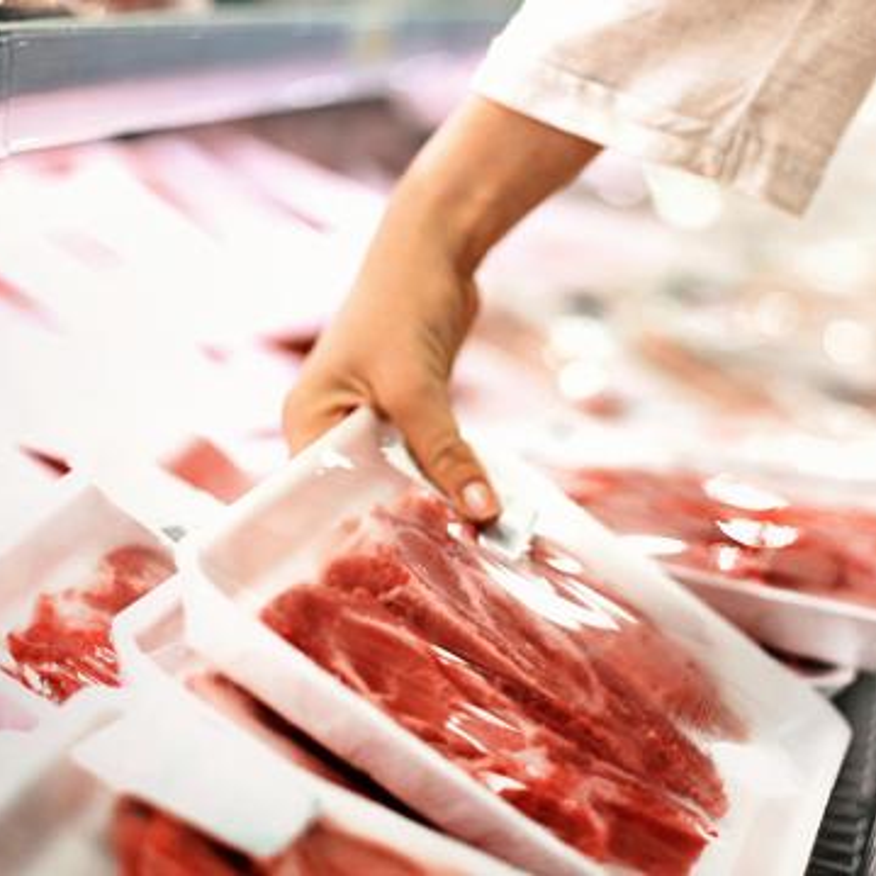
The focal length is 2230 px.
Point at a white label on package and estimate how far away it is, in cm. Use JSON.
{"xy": [203, 775], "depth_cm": 77.3}
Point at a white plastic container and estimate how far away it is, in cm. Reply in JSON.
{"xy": [804, 607], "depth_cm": 99.7}
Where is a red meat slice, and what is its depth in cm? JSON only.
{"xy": [777, 541], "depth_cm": 106.0}
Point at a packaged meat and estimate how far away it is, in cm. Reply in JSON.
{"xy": [806, 563], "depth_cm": 103.8}
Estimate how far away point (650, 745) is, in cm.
88.2
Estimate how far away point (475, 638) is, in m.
0.87
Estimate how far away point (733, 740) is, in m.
0.92
